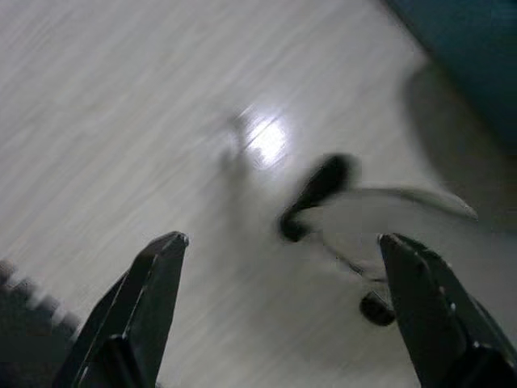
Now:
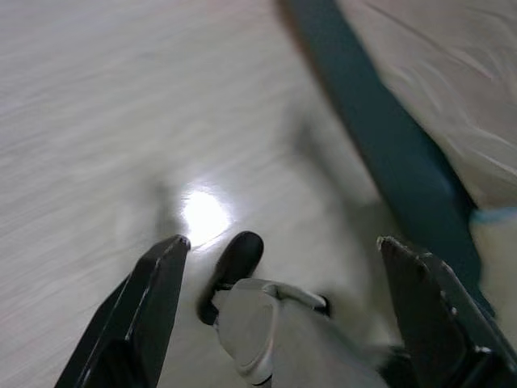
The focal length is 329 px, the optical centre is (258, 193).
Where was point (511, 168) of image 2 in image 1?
out of view
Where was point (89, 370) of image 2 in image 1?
on the gripper
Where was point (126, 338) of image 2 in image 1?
on the gripper
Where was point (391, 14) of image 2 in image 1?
out of view
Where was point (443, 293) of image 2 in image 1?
on the gripper
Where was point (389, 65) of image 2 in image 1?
out of view
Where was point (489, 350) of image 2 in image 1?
on the gripper
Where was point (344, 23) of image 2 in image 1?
out of view
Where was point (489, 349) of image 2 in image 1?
on the gripper
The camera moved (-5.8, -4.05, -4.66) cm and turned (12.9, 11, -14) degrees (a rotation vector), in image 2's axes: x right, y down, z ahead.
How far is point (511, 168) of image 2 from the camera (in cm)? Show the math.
In image 1: out of view, so can't triangulate
Depth ~ 33.8 cm
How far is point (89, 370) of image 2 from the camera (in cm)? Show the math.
In image 1: it moves with the camera, so can't triangulate
Depth ~ 6.3 cm
